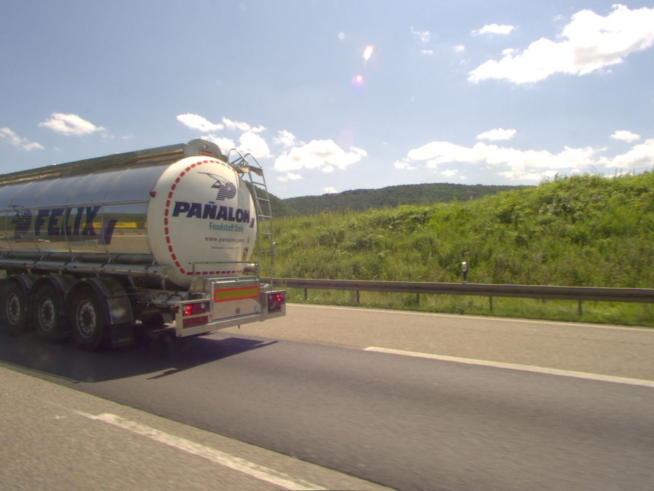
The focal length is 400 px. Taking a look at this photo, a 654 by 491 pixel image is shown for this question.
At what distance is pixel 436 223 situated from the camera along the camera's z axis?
1769 centimetres

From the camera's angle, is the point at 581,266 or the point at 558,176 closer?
the point at 581,266

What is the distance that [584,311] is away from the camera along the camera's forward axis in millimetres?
10083

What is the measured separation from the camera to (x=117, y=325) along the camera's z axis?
600 cm

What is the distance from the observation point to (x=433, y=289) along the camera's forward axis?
11557 mm

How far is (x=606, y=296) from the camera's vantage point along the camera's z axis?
31.1 ft

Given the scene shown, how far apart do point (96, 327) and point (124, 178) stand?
7.83ft

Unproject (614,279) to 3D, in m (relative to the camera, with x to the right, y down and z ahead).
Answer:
(8.48, 0.98, 11.99)

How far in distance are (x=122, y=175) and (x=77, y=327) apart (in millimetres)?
2603

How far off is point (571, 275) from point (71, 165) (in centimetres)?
1372

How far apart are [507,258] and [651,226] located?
15.1 ft

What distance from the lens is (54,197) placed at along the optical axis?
24.6 feet

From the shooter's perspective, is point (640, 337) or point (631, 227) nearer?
point (640, 337)

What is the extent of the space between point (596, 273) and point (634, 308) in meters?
2.98

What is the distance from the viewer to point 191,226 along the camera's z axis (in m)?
5.76

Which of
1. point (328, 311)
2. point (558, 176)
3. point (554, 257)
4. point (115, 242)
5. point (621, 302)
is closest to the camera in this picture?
point (115, 242)

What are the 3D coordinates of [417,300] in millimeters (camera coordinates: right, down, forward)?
(2699, 1583, 12073)

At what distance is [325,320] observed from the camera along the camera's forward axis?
9.57 m

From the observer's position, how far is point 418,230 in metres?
17.8

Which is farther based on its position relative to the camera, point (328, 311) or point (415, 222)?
point (415, 222)

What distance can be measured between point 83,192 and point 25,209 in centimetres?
191

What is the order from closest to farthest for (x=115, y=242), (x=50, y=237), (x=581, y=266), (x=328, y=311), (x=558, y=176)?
(x=115, y=242), (x=50, y=237), (x=328, y=311), (x=581, y=266), (x=558, y=176)

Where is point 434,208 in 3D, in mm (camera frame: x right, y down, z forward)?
(4995, -1632, 18826)
